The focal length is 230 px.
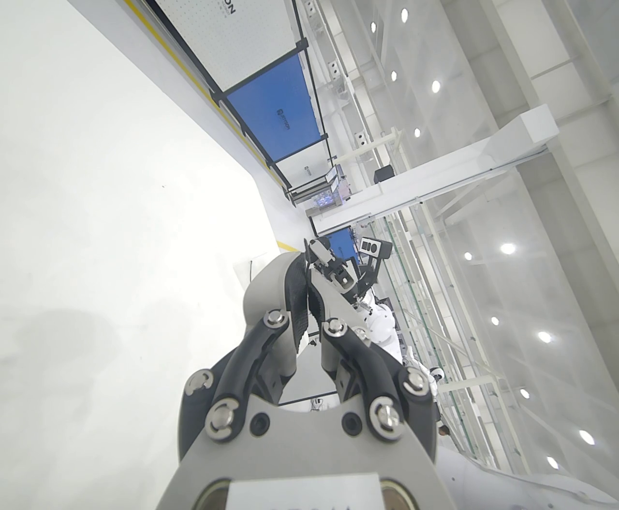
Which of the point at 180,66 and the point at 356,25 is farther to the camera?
the point at 356,25

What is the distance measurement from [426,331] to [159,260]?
5241 mm

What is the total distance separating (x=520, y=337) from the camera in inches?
129.60

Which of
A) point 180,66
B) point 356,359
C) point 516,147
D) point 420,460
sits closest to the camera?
point 420,460

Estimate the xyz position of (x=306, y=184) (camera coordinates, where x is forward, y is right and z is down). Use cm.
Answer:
(348.6, 1.8, -135.8)

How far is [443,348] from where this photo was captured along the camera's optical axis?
4.52 metres

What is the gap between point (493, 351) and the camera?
3931 millimetres

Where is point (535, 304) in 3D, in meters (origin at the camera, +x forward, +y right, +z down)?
(2.910, 3.115, 0.470)

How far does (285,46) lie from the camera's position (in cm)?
175.4

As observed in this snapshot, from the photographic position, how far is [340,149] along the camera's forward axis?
4.37 m

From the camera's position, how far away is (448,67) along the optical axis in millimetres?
2892

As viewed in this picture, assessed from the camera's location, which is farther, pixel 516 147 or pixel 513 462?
pixel 513 462

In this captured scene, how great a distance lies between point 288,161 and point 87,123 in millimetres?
3046

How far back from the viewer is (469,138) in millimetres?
2979

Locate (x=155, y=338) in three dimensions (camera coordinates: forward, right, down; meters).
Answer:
(0.231, -0.159, 0.073)

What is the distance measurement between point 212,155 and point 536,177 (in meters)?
3.61

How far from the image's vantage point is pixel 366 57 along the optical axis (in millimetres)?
4317

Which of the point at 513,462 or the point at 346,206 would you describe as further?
the point at 513,462

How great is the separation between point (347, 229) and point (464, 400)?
13.720 ft

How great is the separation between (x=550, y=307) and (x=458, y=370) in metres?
2.35

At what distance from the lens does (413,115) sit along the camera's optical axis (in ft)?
12.59

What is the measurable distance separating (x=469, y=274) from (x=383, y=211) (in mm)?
2193

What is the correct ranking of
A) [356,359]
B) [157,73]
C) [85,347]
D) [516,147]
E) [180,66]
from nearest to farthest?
[356,359]
[85,347]
[157,73]
[180,66]
[516,147]
